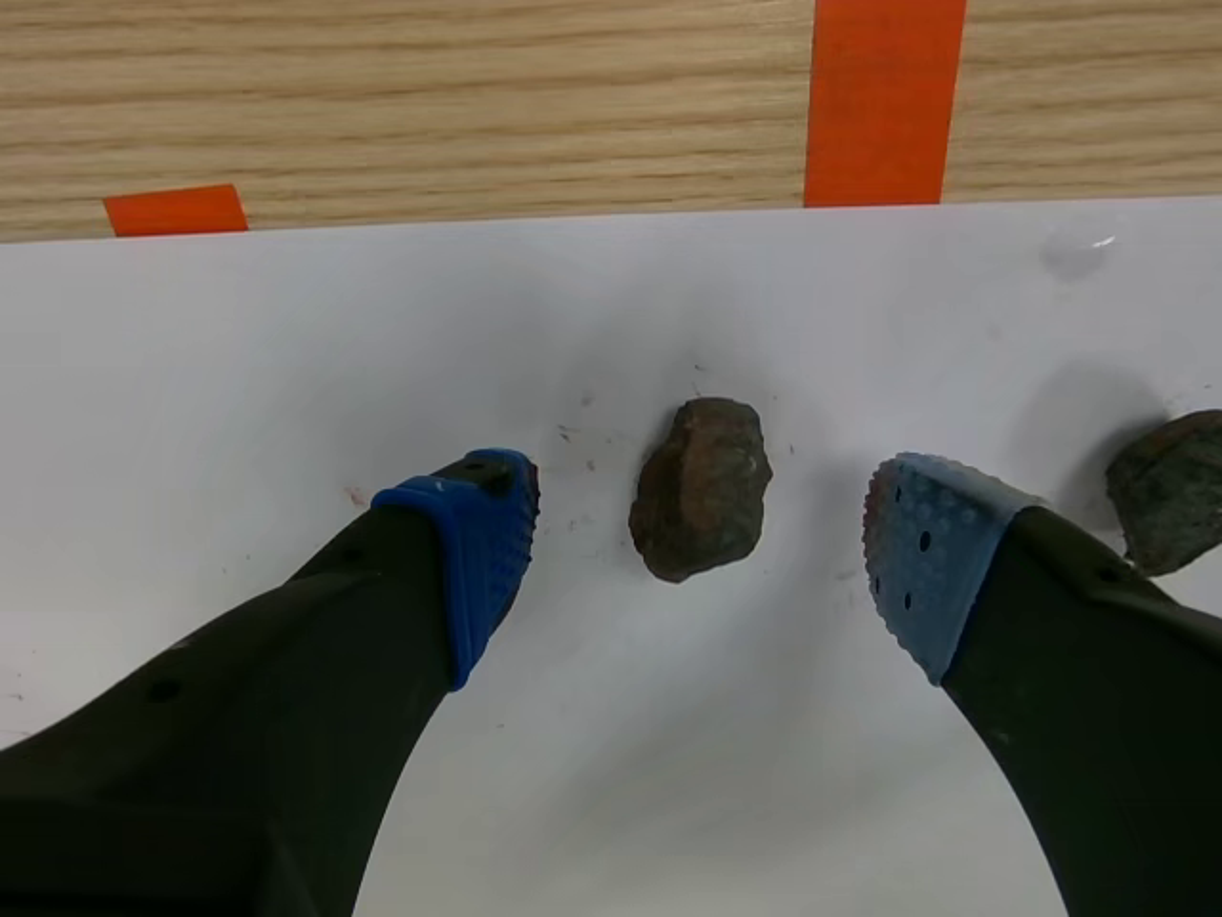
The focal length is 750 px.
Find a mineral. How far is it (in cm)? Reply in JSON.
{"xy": [701, 488], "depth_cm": 11.2}
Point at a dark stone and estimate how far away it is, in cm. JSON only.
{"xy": [1169, 490], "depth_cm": 11.4}
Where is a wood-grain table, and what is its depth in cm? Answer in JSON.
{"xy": [478, 96], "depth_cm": 10.6}
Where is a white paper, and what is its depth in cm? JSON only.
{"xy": [573, 325], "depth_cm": 12.0}
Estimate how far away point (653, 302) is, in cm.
11.8
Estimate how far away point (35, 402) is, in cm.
12.3
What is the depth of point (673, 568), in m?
0.120
